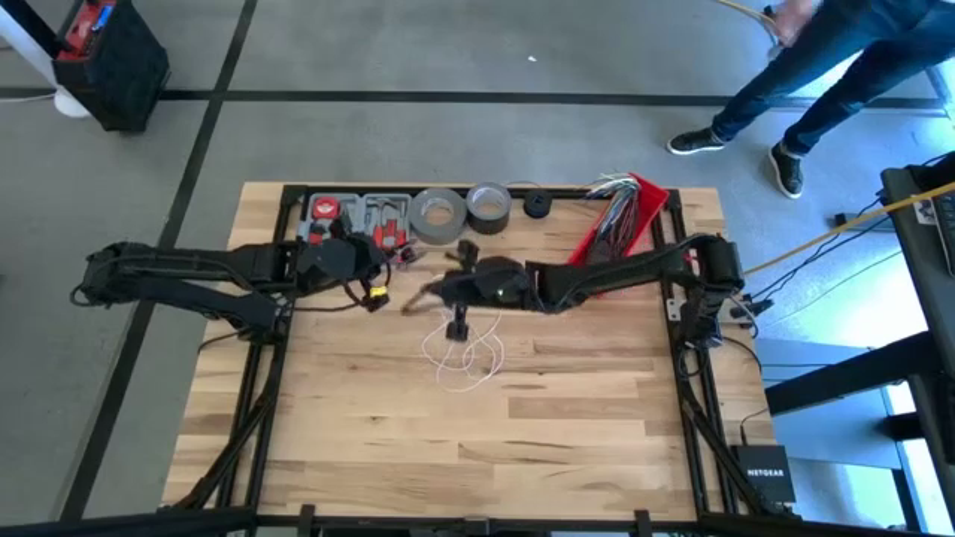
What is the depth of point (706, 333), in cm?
90.9
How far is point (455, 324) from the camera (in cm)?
82.1
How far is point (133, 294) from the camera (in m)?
0.75
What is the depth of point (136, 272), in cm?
69.3
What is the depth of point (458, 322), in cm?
82.4
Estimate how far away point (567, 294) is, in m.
0.76
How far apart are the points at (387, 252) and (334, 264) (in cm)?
19.2
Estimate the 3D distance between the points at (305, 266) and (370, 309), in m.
0.16
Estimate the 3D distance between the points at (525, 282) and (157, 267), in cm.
55.2
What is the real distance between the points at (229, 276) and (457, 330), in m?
0.37
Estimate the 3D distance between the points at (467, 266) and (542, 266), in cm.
14.4
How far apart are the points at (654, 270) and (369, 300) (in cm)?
47.7
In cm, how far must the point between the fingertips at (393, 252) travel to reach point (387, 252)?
2.2
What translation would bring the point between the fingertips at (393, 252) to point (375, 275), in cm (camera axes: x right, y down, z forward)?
-2.0, 4.3, -6.9
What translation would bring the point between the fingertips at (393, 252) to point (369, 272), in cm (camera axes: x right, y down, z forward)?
-2.8, 3.7, -8.0
